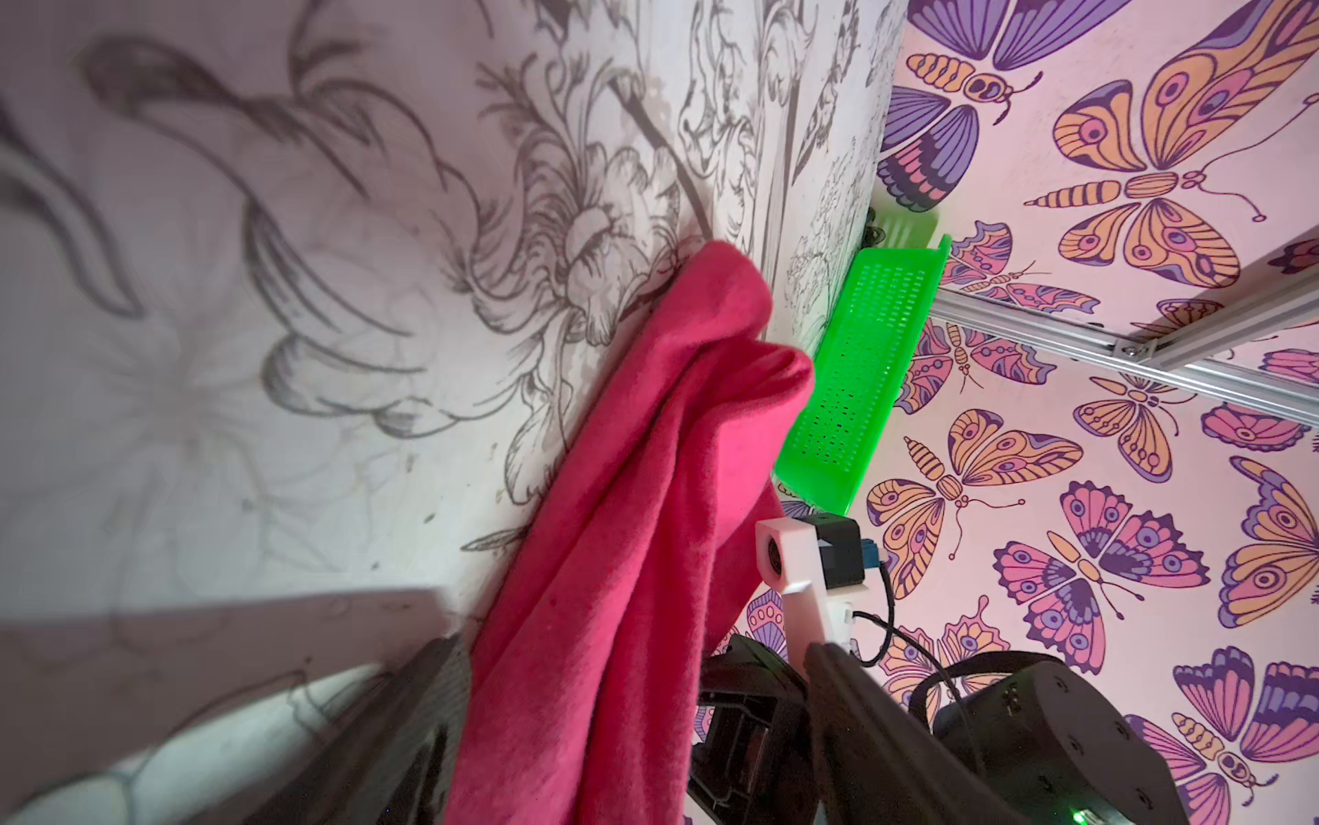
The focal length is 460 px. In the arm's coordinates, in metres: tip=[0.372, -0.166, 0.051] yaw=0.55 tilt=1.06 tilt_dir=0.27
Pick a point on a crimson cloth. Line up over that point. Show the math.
Crimson cloth: pixel (629, 535)
Spot straight below the gripper: (564, 616)
Offset right in the image ≈ 0.021 m
Offset up in the image ≈ 0.004 m
Image right, in the arm's axes = (cos(yaw), sin(yaw)) = (cos(0.55), sin(0.55)) = (0.853, 0.523)
Image up, in the arm's axes = (-sin(yaw), cos(yaw)) = (-0.523, 0.853)
Move = offset right × image right + offset up × image up = 0.021 × (0.853, 0.523) + 0.004 × (-0.523, 0.853) = (0.016, 0.014) m
New position = tip + move = (0.372, -0.166) + (0.016, 0.014) = (0.388, -0.152) m
Distance to move = √(0.016² + 0.014²) = 0.021 m
Lined up to begin with (within 0.02 m)? 0.021 ≥ 0.02, so no
